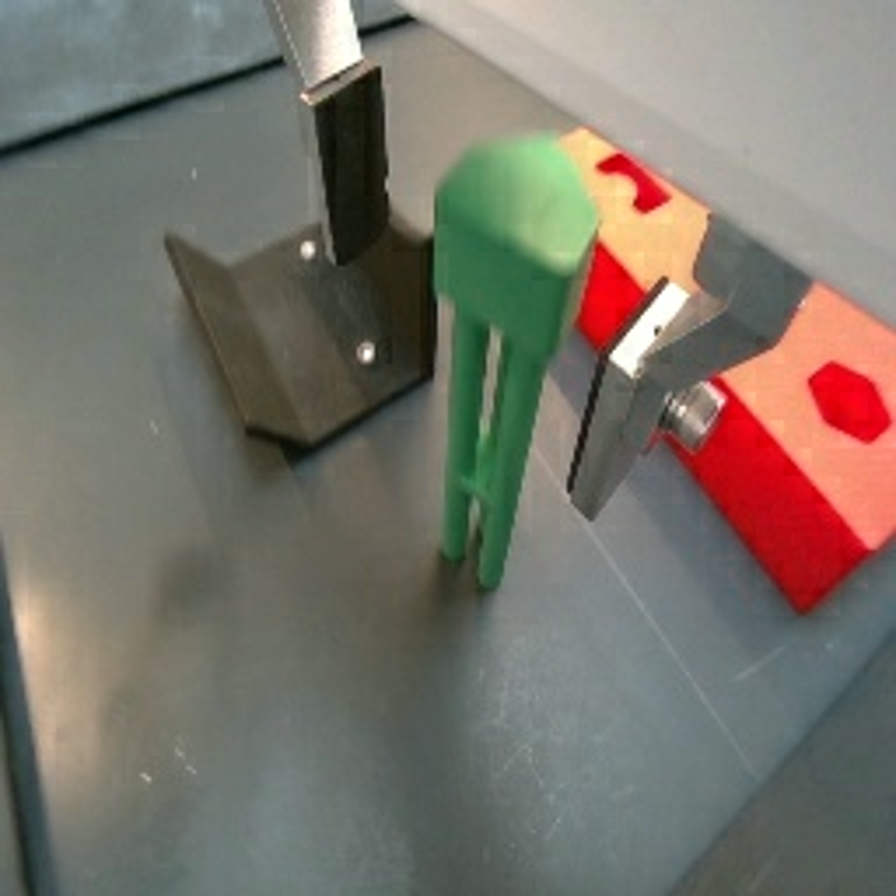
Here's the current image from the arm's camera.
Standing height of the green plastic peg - 15.1 cm
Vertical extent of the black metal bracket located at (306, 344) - 5.8 cm
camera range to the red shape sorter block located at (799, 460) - 22.9 cm
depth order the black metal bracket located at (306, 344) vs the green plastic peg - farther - the black metal bracket
